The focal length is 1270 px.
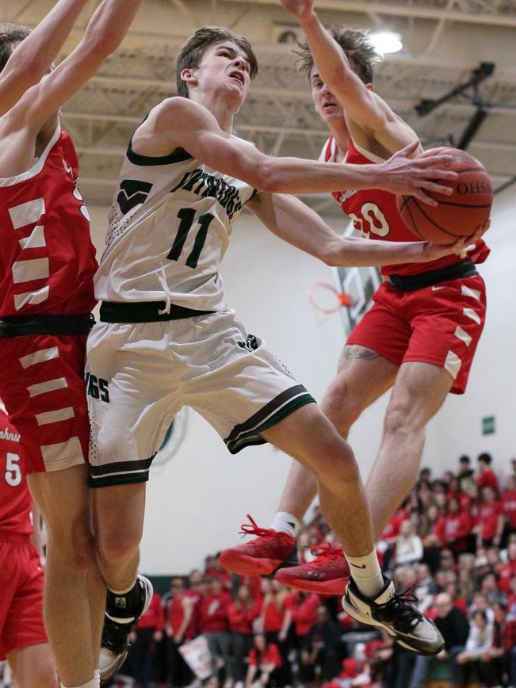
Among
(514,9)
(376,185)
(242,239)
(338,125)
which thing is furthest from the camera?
(242,239)

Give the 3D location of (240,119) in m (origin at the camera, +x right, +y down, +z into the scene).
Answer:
(-0.29, -3.78, 21.29)

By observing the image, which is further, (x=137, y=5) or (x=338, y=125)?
(x=338, y=125)

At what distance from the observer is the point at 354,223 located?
5785mm

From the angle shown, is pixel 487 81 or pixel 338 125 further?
pixel 487 81

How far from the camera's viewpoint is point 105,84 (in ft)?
64.7

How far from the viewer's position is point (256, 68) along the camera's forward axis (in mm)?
5131

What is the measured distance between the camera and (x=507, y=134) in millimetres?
22193

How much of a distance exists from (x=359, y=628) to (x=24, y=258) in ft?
50.6

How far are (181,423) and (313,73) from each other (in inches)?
715

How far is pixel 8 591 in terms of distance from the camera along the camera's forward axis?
20.8ft

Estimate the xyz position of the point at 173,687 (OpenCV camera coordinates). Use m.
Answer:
(-1.40, 5.69, 20.88)

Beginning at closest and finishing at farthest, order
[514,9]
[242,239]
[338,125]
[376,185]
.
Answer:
[376,185]
[338,125]
[514,9]
[242,239]

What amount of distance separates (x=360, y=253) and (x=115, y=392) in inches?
44.1

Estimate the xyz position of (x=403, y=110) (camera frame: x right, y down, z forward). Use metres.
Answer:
(2.45, -3.92, 21.36)

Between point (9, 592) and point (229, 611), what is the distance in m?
13.7

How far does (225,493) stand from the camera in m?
23.5

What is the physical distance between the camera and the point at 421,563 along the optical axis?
1845cm

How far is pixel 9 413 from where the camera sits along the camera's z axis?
4.51 meters

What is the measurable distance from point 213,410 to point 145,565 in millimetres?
19107

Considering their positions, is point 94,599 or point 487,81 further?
point 487,81

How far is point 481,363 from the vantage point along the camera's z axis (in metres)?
22.7

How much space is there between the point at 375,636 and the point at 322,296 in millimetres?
7935
